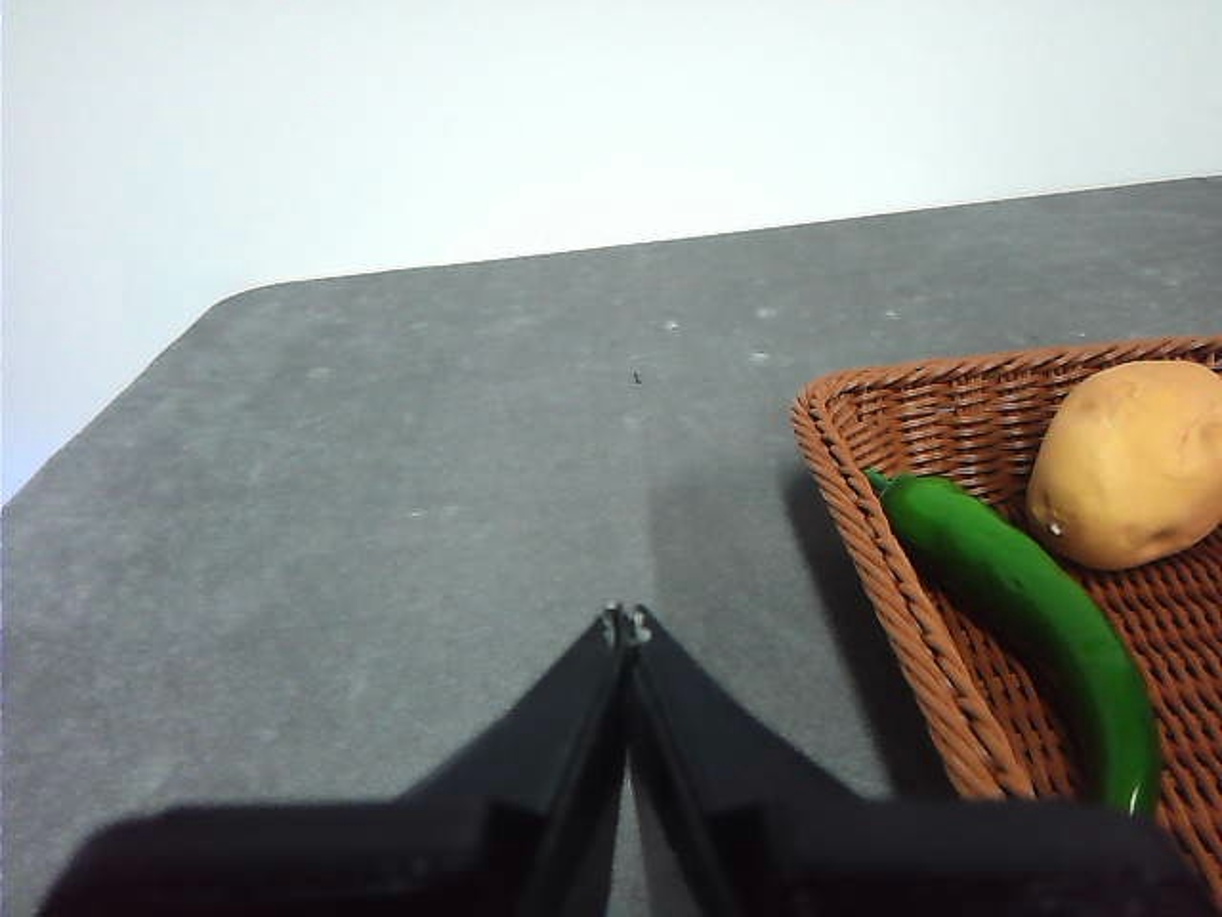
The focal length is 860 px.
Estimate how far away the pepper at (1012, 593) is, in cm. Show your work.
Physical span: about 12.6 cm
Endpoints: (927, 476), (1159, 793)
Span in pixels = sqrt((1159 - 927)^2 + (793 - 476)^2) = 393 px
Distance from the camera = focal length * physical span / span in pixels = 860 * 12.6 / 393 = 27.6 cm
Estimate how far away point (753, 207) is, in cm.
74.7
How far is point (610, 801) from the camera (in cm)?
10.9
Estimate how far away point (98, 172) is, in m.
0.701
